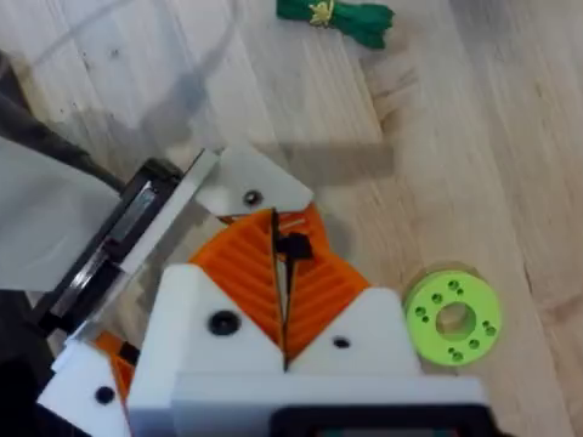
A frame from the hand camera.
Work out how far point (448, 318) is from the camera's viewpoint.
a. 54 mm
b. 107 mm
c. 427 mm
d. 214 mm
c

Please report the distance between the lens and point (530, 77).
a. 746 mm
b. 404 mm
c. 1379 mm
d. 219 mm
b

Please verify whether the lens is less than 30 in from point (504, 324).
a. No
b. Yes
b

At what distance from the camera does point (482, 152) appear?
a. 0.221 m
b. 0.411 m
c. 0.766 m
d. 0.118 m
b

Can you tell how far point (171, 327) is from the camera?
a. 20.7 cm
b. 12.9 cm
b

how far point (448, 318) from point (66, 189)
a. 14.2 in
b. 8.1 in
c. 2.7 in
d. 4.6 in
a

